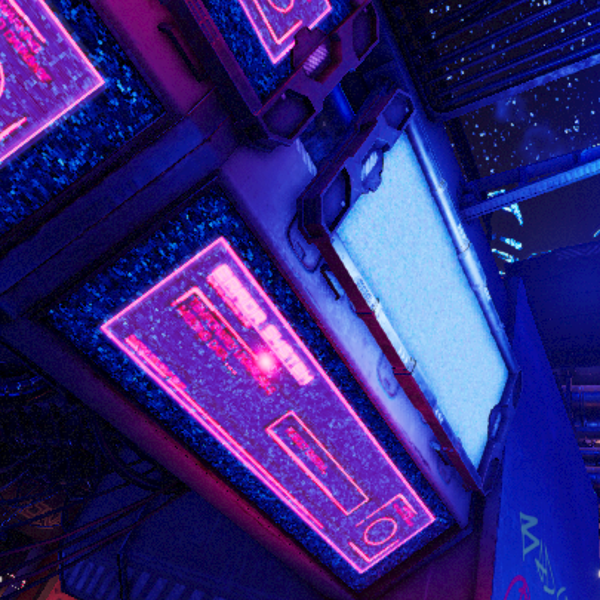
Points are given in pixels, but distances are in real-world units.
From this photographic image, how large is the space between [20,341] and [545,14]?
5.15 metres

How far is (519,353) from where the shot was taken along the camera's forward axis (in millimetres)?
6993

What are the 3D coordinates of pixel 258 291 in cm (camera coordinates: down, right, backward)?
(-5, -29, -328)

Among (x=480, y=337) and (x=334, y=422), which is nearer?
(x=334, y=422)

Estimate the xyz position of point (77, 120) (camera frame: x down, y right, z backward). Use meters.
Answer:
(-0.95, -1.19, -2.52)

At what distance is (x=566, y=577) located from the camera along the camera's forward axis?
24.9ft

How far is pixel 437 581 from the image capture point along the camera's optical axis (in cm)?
505

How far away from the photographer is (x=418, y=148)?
13.1 ft

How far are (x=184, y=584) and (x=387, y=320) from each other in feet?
18.5

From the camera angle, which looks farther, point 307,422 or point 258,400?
point 307,422

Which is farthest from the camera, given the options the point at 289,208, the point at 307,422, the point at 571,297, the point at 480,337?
the point at 571,297

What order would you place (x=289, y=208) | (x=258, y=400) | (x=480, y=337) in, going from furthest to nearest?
1. (x=480, y=337)
2. (x=258, y=400)
3. (x=289, y=208)

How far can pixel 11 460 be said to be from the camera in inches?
784

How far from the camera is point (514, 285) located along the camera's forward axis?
7.56m

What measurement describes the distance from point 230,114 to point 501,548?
5.13 m

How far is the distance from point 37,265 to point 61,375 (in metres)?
0.90

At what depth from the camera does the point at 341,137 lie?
4.38 metres

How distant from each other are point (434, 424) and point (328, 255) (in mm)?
1995

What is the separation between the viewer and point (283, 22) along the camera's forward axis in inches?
115

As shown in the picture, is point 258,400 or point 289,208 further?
point 258,400

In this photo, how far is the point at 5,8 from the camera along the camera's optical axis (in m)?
2.24

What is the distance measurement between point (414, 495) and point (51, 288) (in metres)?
3.91

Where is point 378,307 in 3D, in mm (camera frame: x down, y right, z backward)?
(62, 560, -3458)
